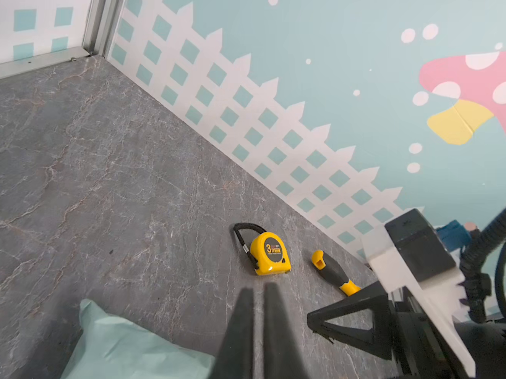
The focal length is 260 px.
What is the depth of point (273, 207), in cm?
48.2
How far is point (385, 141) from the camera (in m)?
0.453
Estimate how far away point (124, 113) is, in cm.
40.6
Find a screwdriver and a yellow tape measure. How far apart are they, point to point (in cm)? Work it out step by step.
Screwdriver: at (327, 266), depth: about 42.6 cm
Yellow tape measure: at (266, 252), depth: about 36.7 cm
Gap in the image plane: about 11.2 cm
Depth gap = 42.6 - 36.7 = 5.9 cm
Total distance = sqrt(gap in the image plane^2 + depth gap^2) = sqrt(11.2^2 + 5.9^2) = 12.7 cm
